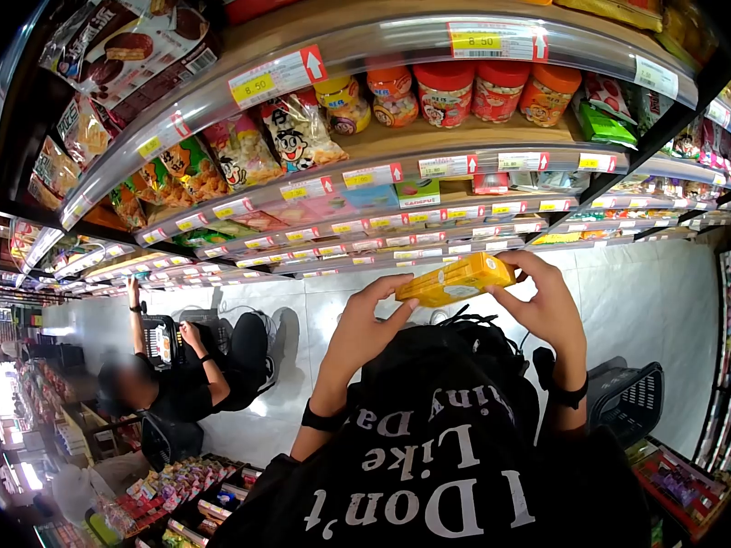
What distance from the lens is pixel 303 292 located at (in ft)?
5.318

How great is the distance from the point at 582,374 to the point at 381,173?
42.0cm

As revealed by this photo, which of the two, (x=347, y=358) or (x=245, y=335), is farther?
(x=245, y=335)

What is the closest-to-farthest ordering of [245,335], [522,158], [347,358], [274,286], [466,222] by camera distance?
[347,358]
[522,158]
[466,222]
[245,335]
[274,286]

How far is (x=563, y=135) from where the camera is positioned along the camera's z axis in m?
0.346

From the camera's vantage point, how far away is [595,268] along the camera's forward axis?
48.14 inches

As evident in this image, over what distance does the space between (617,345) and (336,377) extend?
66.51 inches

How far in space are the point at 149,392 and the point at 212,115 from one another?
1243mm

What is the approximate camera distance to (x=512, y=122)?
0.368 m

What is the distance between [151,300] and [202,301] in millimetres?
801

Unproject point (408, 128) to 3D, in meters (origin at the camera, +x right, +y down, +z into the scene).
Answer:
(0.069, -0.234, 0.405)

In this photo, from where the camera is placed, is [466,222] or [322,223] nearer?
[322,223]

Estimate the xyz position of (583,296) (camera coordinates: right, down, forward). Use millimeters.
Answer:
(1208, 123, 1209)

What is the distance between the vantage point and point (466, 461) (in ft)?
0.630

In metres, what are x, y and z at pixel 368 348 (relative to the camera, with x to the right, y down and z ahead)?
(0.004, 0.094, 0.346)

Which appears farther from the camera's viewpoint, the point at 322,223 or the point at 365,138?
the point at 322,223

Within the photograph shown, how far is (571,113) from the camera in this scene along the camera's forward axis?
341 mm

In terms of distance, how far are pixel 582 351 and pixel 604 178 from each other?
0.502 meters

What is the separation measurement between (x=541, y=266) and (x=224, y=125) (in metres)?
0.510

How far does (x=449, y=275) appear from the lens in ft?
1.098

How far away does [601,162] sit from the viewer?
1.126 feet

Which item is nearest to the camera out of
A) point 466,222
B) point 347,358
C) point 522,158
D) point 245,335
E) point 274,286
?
point 347,358

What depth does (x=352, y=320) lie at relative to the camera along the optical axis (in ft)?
1.143
